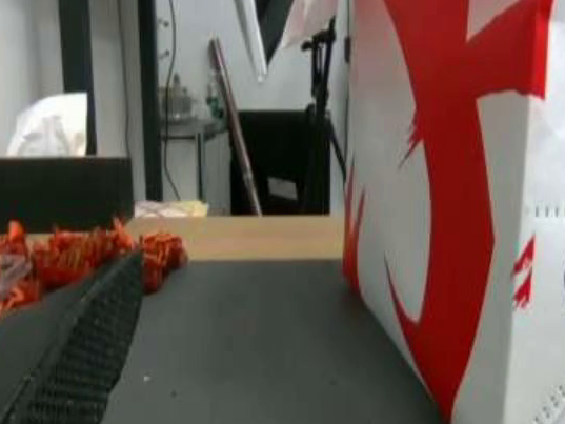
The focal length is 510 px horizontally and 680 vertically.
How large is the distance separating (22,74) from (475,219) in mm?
857

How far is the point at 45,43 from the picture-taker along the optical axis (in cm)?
93.9

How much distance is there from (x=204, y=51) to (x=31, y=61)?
177.1 cm

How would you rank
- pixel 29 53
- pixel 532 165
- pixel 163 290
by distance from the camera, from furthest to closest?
1. pixel 29 53
2. pixel 163 290
3. pixel 532 165

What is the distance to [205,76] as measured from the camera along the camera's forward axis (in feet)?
8.596

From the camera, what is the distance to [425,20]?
25.5 cm

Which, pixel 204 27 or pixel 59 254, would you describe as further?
pixel 204 27

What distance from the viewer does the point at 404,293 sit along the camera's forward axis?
29.1 cm

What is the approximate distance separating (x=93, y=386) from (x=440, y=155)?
0.192m

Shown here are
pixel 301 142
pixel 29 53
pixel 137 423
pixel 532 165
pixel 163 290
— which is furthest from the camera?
pixel 301 142

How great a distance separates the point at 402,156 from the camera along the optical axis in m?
0.285

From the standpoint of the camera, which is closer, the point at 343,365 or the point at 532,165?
the point at 532,165

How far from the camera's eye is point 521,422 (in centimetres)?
19.8

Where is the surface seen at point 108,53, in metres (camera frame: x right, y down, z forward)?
(-0.358, -0.245, 1.079)

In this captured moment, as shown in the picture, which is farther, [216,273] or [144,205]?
[144,205]

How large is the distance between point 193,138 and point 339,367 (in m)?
1.531

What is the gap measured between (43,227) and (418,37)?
1.988 feet

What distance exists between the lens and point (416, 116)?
267mm

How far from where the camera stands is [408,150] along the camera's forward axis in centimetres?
27.6

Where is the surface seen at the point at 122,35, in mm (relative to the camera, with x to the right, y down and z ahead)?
(-355, -294, 1161)

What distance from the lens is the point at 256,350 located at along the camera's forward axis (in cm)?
36.2

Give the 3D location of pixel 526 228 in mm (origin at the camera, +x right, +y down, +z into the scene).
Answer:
(93, 5, 190)

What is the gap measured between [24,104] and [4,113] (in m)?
0.055
